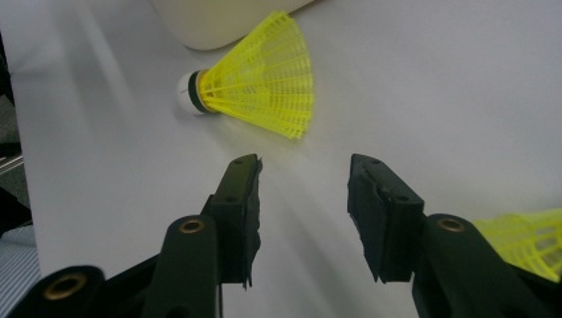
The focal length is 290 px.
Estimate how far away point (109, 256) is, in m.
0.147
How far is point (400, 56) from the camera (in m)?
0.189
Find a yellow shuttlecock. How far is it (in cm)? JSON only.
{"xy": [256, 88], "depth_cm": 16.6}
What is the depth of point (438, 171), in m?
0.145
